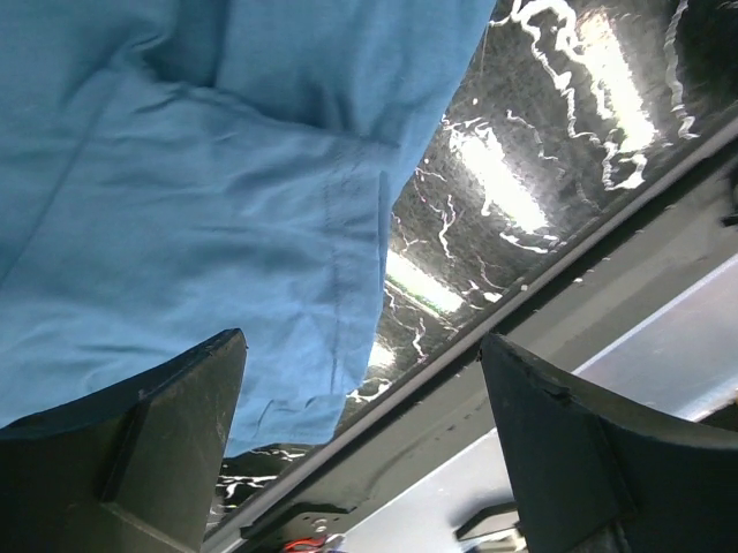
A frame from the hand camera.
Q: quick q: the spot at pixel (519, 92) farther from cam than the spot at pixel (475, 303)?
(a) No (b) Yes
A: a
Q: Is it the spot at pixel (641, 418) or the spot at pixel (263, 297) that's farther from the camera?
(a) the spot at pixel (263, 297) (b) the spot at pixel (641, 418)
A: a
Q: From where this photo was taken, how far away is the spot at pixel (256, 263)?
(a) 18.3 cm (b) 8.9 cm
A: a
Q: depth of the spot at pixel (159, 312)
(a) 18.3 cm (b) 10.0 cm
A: a
